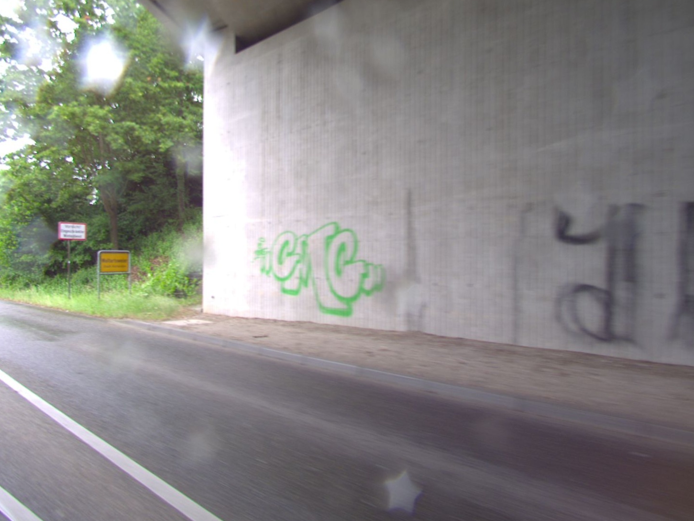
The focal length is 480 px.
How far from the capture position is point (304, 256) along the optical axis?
33.7 feet

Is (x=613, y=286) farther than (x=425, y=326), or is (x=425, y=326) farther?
(x=425, y=326)

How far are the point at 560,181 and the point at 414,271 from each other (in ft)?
8.88

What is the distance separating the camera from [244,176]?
1168cm

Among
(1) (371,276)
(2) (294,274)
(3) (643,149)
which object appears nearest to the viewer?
(3) (643,149)

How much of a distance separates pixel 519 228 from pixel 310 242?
440cm

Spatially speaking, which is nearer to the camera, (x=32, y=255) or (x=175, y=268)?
(x=175, y=268)

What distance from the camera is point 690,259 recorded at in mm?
5985

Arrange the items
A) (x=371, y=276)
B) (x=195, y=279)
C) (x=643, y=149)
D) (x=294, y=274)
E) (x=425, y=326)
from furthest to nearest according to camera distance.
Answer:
(x=195, y=279)
(x=294, y=274)
(x=371, y=276)
(x=425, y=326)
(x=643, y=149)

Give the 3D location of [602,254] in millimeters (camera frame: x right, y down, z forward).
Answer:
(3365, -79, 6566)

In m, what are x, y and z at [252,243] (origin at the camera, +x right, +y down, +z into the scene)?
(-2.33, -0.41, 11.46)

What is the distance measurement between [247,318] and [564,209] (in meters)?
7.48

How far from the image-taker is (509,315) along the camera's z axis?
7372 mm

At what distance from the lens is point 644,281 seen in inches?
248

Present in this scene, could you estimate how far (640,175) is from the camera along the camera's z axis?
20.7ft

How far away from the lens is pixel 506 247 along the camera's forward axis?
7.40 m

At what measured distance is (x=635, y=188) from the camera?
249 inches

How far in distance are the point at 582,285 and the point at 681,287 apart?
1075 millimetres

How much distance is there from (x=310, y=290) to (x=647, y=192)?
20.3 feet

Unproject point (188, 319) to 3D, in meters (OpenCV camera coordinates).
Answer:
(-3.97, 1.44, 11.68)

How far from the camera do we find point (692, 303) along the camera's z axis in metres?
6.00

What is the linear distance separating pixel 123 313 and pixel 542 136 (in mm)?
10211
